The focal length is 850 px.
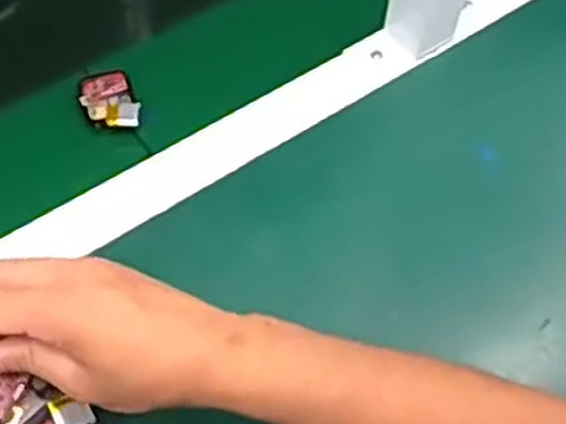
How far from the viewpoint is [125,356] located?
1.321 feet

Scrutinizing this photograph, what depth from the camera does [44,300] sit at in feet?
1.33

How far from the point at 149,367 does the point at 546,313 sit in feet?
0.86

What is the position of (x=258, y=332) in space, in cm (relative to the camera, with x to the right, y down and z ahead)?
(-1.2, 6.0, 42.4)

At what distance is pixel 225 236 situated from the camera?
0.56 meters

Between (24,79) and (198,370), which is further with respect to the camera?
(24,79)

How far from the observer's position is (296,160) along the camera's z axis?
22.53 inches

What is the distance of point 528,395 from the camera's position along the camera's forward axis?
41.7cm

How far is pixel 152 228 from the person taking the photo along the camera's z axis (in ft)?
1.82

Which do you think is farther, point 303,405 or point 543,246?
point 543,246

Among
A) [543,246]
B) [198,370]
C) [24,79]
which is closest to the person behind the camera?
[198,370]

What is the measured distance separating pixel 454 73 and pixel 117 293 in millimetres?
308

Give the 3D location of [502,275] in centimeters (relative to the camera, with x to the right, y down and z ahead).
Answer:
(14.1, 4.1, 54.1)

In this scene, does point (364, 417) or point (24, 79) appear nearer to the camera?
point (364, 417)

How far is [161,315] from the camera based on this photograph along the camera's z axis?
0.41 metres

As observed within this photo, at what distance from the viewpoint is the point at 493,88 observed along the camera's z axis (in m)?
0.60

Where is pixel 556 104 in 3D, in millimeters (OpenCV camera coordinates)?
(197, -77, 608)

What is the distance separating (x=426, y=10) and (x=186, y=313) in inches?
11.75

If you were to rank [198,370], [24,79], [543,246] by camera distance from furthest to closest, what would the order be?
[24,79] > [543,246] > [198,370]

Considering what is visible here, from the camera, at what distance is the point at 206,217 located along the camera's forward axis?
0.56 m

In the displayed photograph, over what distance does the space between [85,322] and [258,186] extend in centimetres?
19.8

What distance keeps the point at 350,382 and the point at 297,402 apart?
0.03 m

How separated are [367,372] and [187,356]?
3.49 inches
